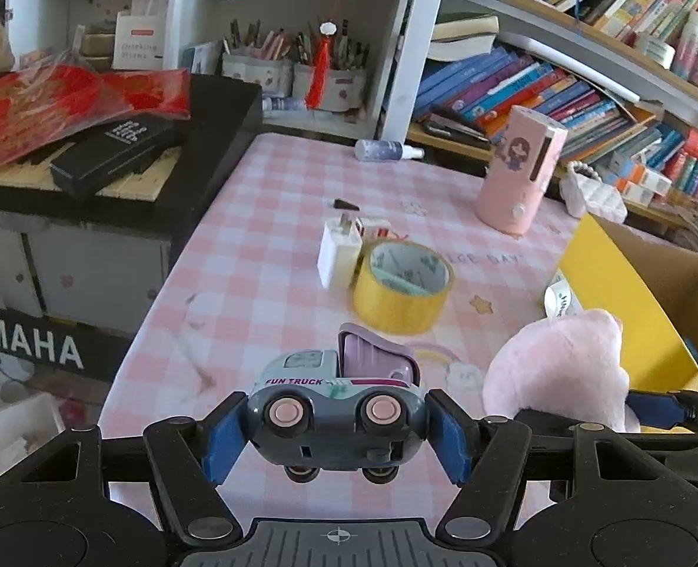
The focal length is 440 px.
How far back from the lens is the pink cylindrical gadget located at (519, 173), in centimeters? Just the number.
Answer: 51.9
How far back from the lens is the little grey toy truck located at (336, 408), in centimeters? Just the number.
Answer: 12.1
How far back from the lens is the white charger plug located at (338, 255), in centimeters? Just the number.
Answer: 37.1
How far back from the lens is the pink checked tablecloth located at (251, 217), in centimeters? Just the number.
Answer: 46.2
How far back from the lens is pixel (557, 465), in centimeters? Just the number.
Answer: 8.3
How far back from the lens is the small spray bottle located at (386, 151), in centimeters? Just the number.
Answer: 65.4
